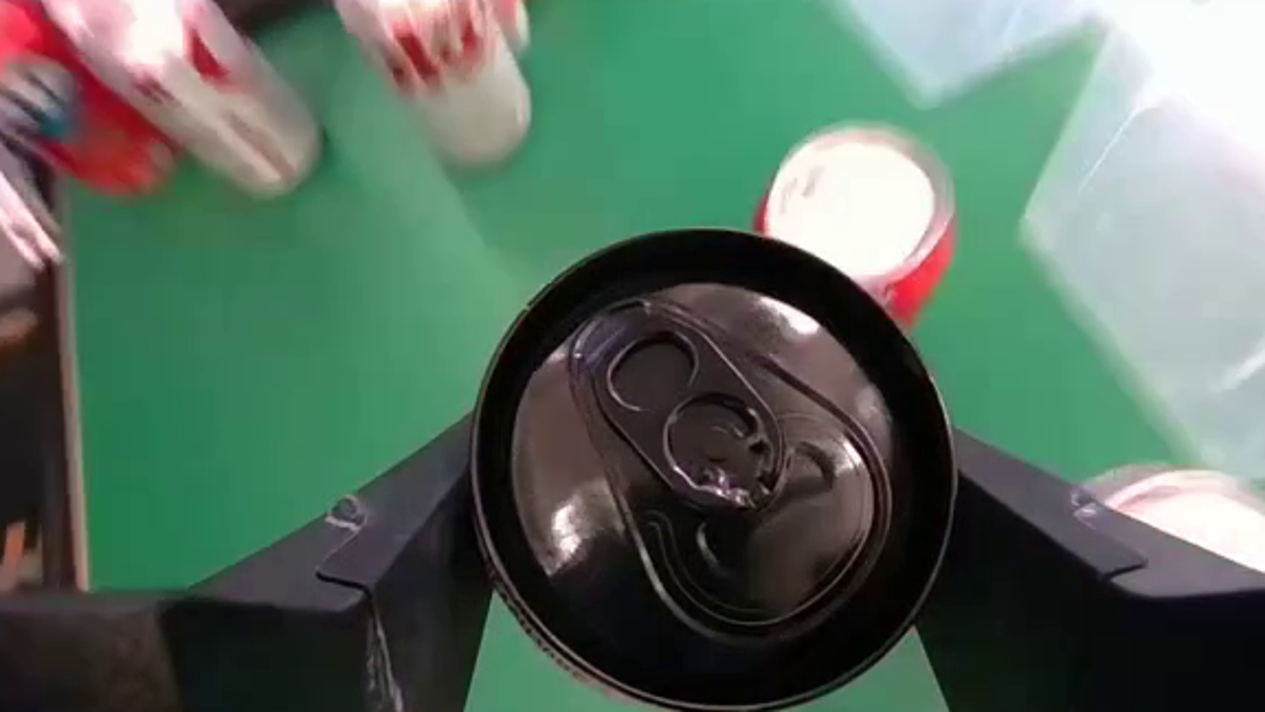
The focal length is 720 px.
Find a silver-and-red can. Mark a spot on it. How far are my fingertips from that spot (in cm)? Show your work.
Where the fingertips would meet: pixel (708, 450), depth ≈ 10.9 cm
Silver-and-red can: pixel (855, 205), depth ≈ 22.7 cm
Forward = object depth − fingertip depth = 22.7 − 10.9 = 11.8 cm
Right of the fingertips ≈ 5.8 cm
Down from the fingertips ≈ -5.8 cm
Straight-line distance = √(forward² + right² + down²) = √(11.8² + 5.8² + (-5.8)²) = 14.4 cm
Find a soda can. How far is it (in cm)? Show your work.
Pixel: (128, 5)
Edge pixels: (141, 107), (232, 28)
Apparent span = √((232 − 141)² + (107 − 28)²) = 121 px
Actual span ≈ 5.9 cm
Distance = focal length × actual span ÷ apparent span = 720 × 5.9 ÷ 121 = 35.1 cm
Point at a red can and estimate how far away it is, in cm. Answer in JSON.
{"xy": [7, 60], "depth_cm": 35.1}
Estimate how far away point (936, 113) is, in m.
0.374
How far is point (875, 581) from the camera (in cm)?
7.7
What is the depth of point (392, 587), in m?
0.064
